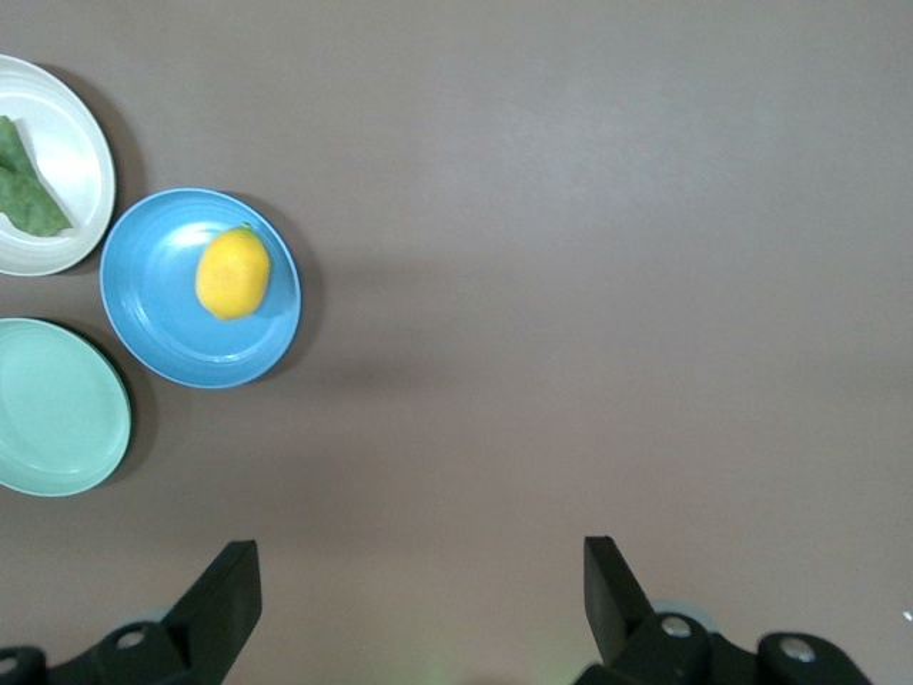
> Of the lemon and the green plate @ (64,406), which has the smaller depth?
The lemon is nearer.
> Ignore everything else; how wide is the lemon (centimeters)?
6.3 centimetres, roughly.
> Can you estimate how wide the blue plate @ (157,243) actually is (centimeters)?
20.0 centimetres
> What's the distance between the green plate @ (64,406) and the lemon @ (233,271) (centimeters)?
That's roughly 27.3 centimetres.
